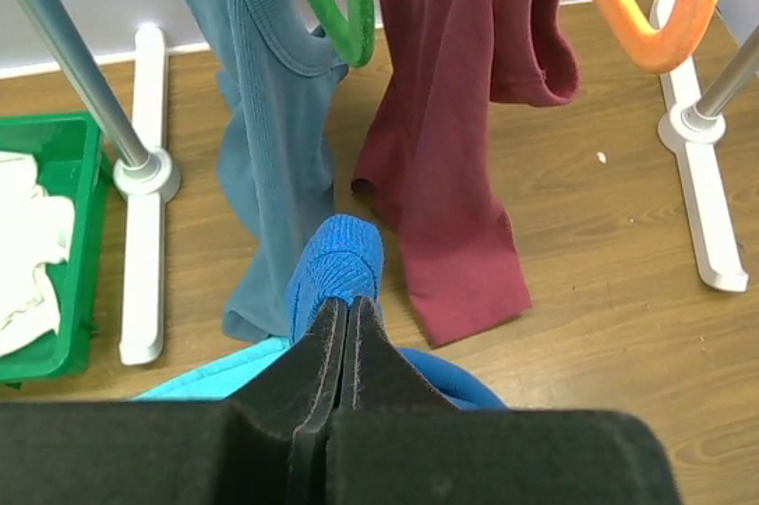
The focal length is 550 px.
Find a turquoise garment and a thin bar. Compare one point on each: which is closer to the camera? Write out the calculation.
Turquoise garment: pixel (276, 130), depth ≈ 28.2 cm
Thin bar: pixel (106, 110), depth ≈ 43.4 cm
Depths: 28.2 < 43.4
Answer: turquoise garment
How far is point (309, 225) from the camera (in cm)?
40.5
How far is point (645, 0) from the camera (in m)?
0.68
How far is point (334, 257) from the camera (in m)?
0.16
